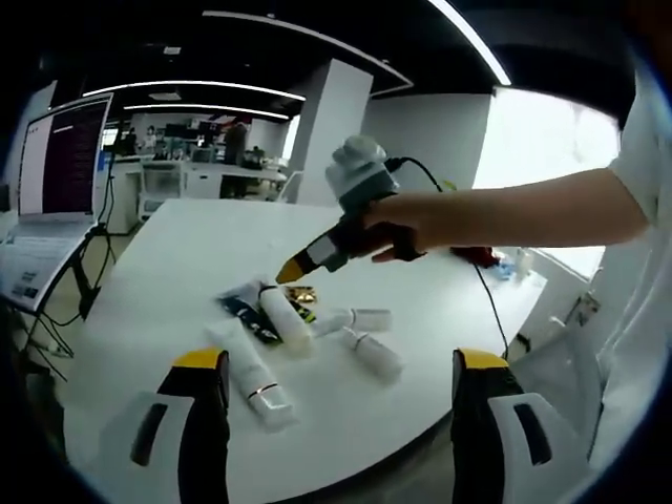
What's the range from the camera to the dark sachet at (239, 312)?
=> About 35.2 centimetres
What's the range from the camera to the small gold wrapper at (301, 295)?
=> About 45.7 centimetres
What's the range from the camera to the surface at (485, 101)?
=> About 188.5 centimetres
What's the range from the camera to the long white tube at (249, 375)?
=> About 22.5 centimetres
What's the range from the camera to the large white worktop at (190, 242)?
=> About 53.8 centimetres
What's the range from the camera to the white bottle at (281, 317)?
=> About 32.7 centimetres
